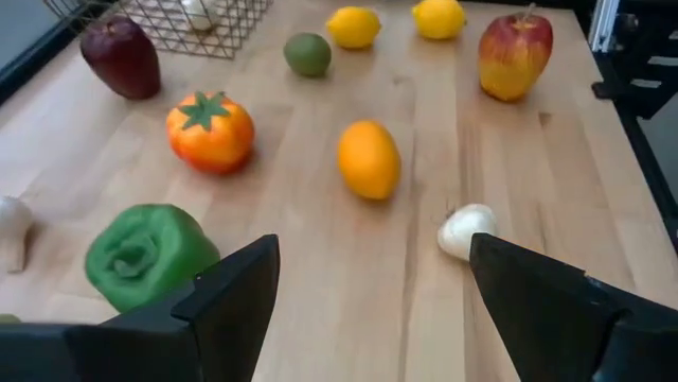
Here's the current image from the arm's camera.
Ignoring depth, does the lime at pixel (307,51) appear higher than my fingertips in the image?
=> Yes.
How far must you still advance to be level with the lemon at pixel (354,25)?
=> 38.7 centimetres forward.
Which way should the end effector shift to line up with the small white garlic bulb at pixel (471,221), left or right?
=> Should be right.
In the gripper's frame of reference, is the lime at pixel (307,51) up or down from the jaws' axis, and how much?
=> The TCP, moving up or down in the gripper's own frame to center on the lime at pixel (307,51), needs to go 7.6 centimetres up.
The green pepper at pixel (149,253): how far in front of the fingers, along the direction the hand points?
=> Estimated 9.2 centimetres.
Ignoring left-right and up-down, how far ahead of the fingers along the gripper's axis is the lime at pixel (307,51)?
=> 34.4 centimetres ahead.
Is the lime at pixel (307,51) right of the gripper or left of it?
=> Looks like left.
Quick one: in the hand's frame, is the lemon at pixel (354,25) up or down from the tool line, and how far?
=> In gripper coordinates, the vertical correction needed to align with the lemon at pixel (354,25) is 10.9 centimetres up.
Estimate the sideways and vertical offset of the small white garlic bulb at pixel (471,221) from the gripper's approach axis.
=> The in-plane displacement from the gripper axis to the small white garlic bulb at pixel (471,221) amounts to 9.0 centimetres to the right and 5.5 centimetres down.
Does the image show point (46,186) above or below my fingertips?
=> Point (46,186) appears above the fingertips in the image.
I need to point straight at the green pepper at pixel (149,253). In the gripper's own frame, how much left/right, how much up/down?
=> The in-plane displacement from the gripper axis to the green pepper at pixel (149,253) amounts to 13.1 centimetres to the left and 5.2 centimetres down.
